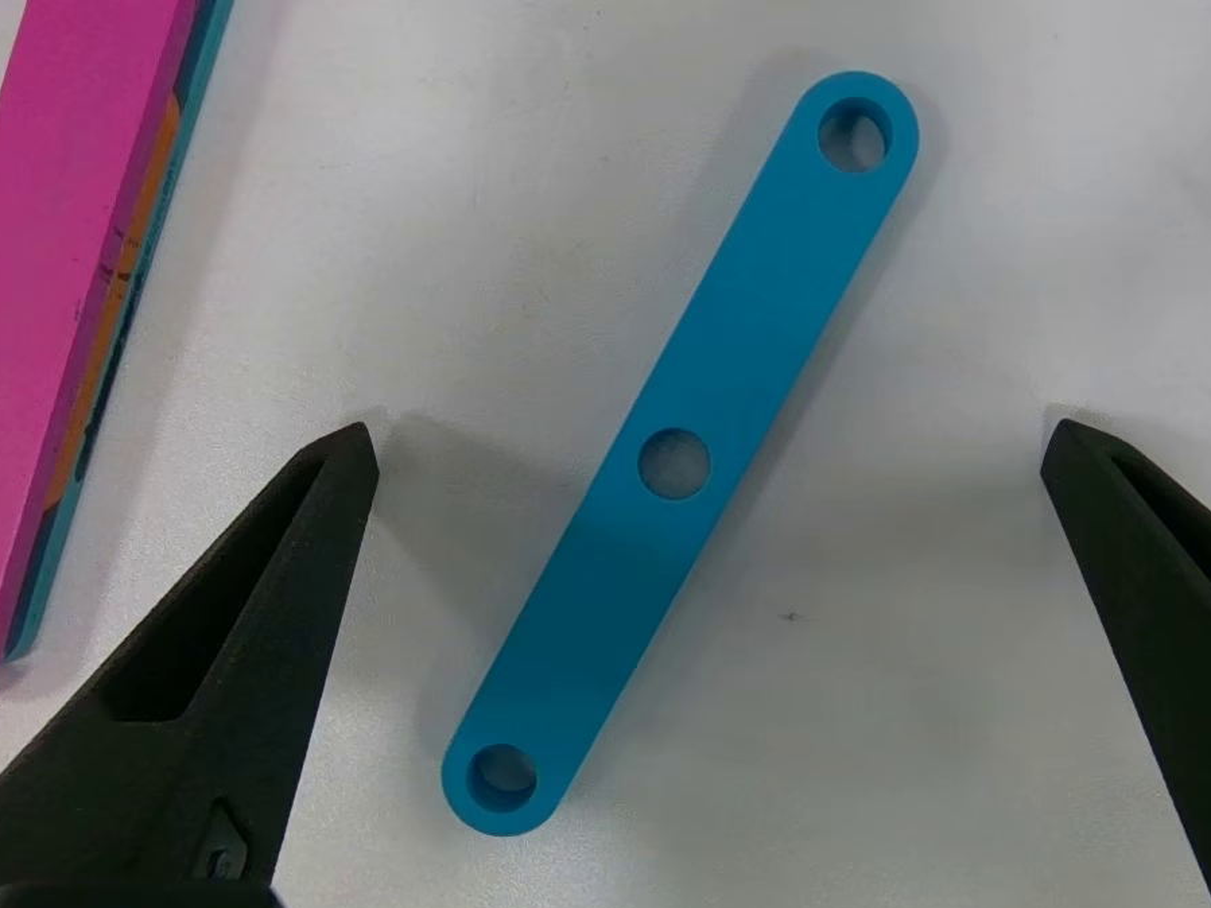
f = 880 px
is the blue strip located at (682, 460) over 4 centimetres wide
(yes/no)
No
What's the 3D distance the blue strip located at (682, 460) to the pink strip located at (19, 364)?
roughly 9.0 centimetres
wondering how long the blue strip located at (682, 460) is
11.8 centimetres, roughly.
